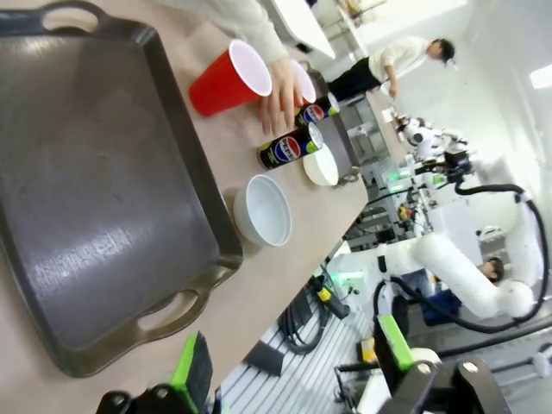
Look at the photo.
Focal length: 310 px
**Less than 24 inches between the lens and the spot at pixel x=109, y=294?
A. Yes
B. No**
A.

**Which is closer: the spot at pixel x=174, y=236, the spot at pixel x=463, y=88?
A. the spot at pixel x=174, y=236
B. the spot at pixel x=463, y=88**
A.

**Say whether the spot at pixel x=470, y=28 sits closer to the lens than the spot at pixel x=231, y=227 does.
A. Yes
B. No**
B.

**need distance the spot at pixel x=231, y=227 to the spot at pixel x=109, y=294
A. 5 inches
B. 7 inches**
B.

